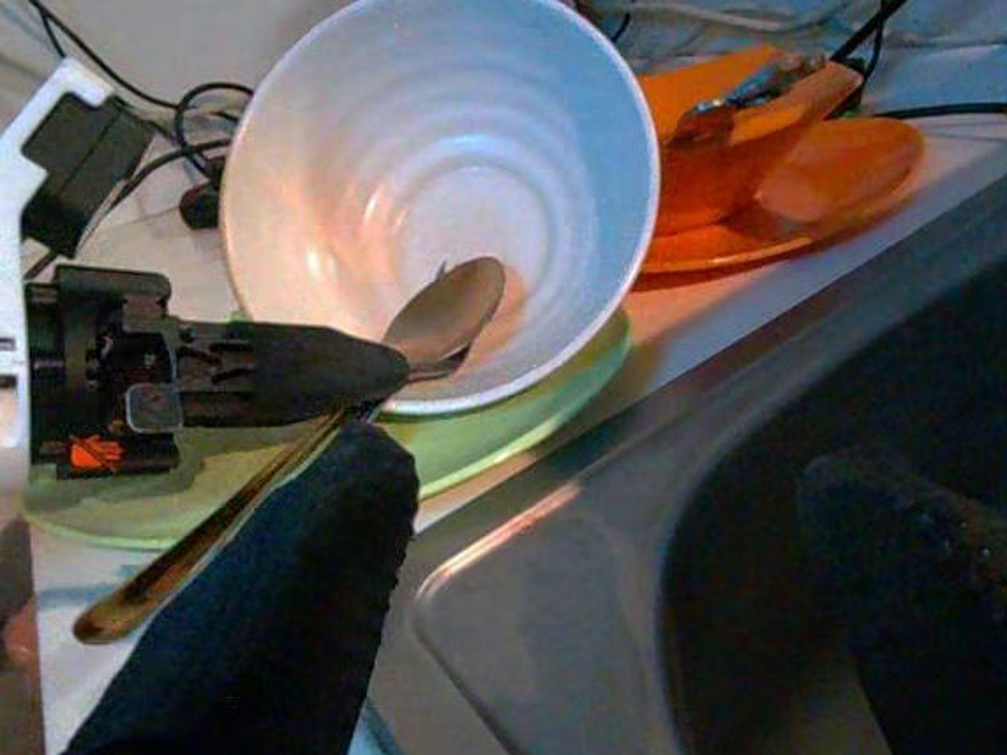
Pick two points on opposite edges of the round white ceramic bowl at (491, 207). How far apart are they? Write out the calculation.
Physical span ≈ 16.0 cm
Endpoints: (223, 207), (655, 207)
Apparent span = 655 − 223 = 432 px
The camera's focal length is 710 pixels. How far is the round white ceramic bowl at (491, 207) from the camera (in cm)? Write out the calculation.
Depth = focal length × physical span / apparent span = 710 × 16.0 / 432 = 26.3 cm
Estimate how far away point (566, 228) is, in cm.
26.9
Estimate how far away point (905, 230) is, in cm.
32.2
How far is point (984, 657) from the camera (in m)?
0.065
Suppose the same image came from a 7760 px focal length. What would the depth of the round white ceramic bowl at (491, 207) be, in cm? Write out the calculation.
Depth = focal length × physical span / apparent span = 7760 × 16.0 / 432 = 287.4 cm
